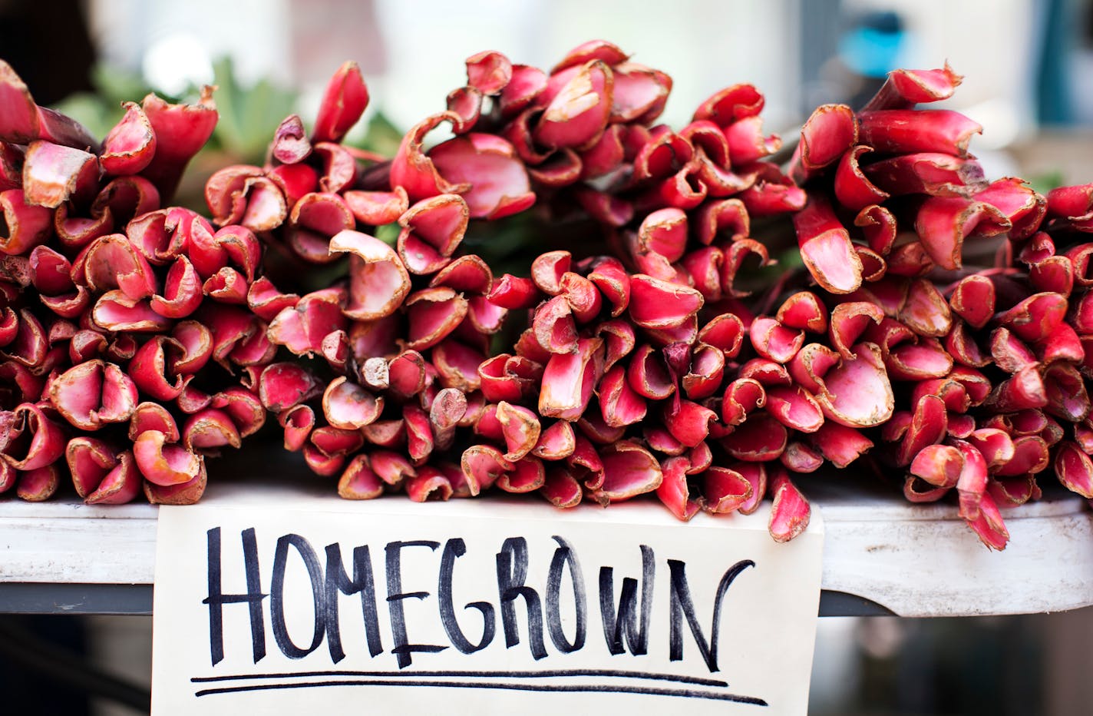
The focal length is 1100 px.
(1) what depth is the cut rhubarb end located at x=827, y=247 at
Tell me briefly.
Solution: About 456 mm.
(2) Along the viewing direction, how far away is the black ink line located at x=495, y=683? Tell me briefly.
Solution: Its depth is about 468 mm.
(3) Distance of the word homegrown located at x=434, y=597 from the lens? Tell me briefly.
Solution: Around 468 mm.
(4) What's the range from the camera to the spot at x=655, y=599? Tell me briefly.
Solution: I'd say 473 mm.
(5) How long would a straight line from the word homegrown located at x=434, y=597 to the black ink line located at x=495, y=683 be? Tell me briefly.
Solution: roughly 45 mm
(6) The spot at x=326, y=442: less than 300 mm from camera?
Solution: No.
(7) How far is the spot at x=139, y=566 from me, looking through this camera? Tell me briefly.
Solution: The depth is 470 mm.
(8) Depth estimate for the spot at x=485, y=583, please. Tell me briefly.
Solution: I'd say 470 mm.
